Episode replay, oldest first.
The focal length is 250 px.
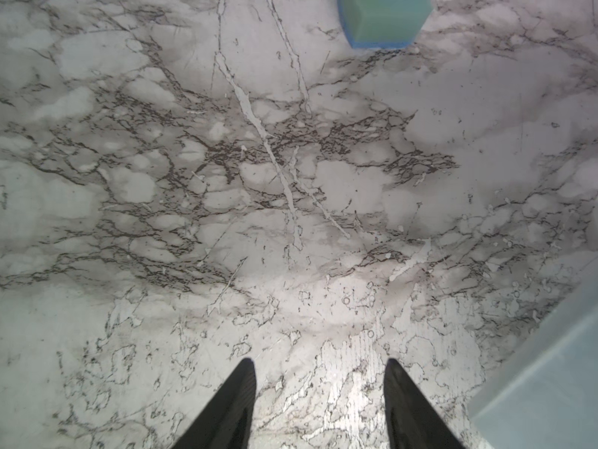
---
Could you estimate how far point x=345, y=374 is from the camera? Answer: 7.3 in or so.
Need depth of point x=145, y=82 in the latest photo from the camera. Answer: Estimated at 7.8 in.
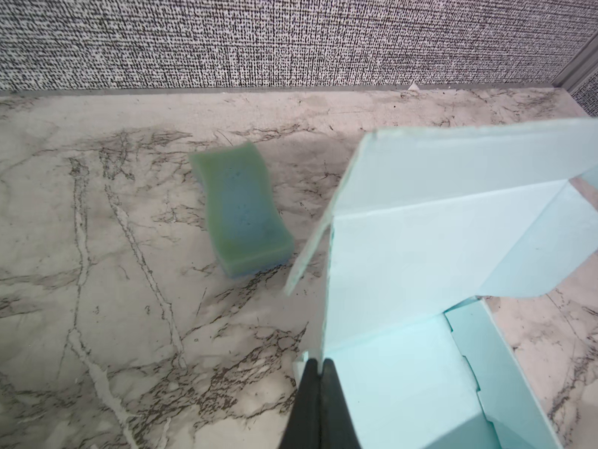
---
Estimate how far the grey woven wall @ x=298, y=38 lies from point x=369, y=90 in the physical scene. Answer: About 4.7 in apart.
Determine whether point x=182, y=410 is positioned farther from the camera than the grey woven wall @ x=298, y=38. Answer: No.
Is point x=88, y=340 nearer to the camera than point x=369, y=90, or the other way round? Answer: Closer: point x=88, y=340
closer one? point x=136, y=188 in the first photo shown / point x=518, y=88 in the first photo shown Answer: Point x=136, y=188 in the first photo shown, it seems.
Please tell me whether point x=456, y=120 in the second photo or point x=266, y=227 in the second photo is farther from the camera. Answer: That's point x=456, y=120 in the second photo.
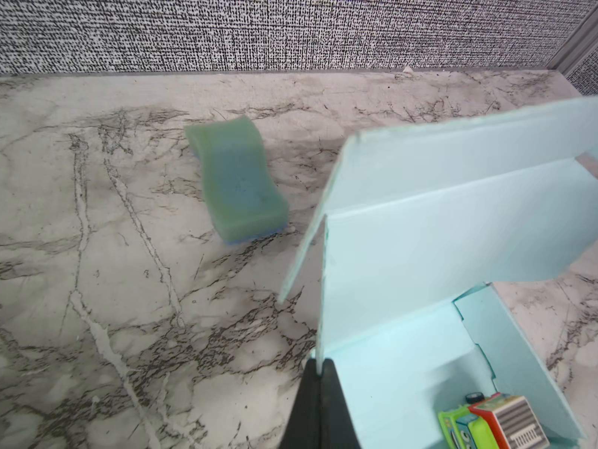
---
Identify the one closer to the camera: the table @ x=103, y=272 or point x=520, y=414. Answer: Point x=520, y=414 is nearer.
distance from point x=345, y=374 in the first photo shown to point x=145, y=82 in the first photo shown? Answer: Looks like 10.0 in.
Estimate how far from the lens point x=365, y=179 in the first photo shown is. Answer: Roughly 8.0 in.
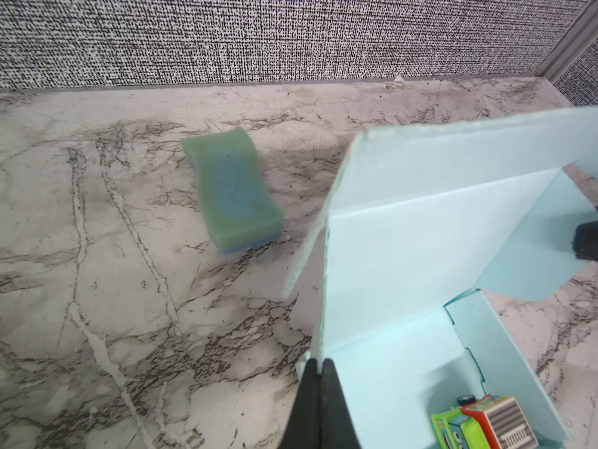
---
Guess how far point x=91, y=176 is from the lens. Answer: 10.0 in from the camera.
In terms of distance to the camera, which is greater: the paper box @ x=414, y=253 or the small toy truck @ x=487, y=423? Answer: I'd go with the small toy truck.
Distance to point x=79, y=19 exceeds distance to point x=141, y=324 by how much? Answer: Around 3.9 in, I think.
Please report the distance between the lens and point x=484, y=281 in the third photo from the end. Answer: It's 7.0 in away.
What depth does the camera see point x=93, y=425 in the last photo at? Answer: Its depth is about 6.5 in.
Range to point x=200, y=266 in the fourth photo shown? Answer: It's about 8.7 in away.
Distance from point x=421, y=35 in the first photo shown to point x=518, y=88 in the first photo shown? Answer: Just about 4.1 in.
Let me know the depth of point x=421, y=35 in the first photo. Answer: It's about 8.7 in away.
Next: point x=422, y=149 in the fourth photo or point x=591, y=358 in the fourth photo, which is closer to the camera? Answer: Going with point x=422, y=149 in the fourth photo.
